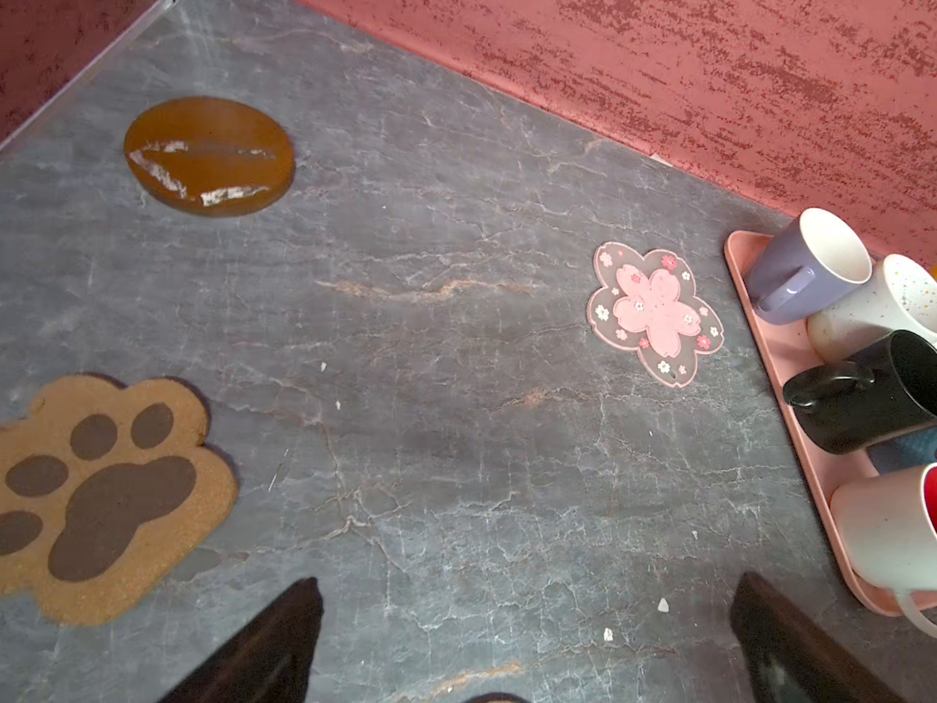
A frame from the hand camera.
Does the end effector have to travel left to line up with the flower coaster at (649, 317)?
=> nope
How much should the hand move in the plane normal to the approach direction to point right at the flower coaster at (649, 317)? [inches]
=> right: 4.9 in; down: 2.5 in
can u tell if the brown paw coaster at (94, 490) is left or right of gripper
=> left
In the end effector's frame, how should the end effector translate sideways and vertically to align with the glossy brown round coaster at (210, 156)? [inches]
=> left: 9.4 in; up: 2.9 in
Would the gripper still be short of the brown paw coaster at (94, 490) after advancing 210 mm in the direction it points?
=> nope
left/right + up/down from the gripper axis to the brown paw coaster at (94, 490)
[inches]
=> left: 9.0 in; down: 2.8 in
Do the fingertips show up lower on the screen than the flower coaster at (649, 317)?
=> yep
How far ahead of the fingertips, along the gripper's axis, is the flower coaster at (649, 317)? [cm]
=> 32.1 cm
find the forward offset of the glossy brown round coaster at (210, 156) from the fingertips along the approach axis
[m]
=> 0.296 m
